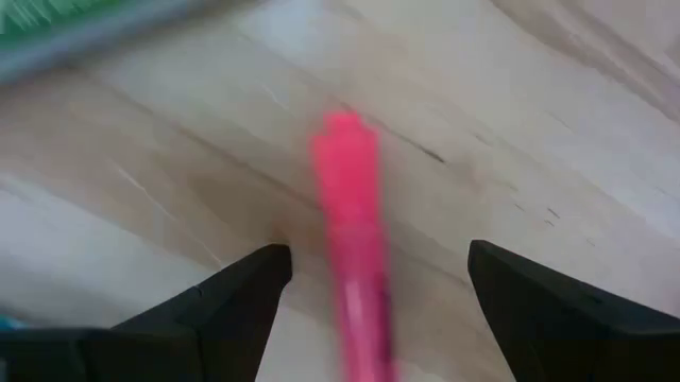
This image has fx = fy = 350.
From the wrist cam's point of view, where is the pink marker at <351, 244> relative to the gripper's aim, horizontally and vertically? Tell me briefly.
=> Just 0.8cm left and 0.9cm up.
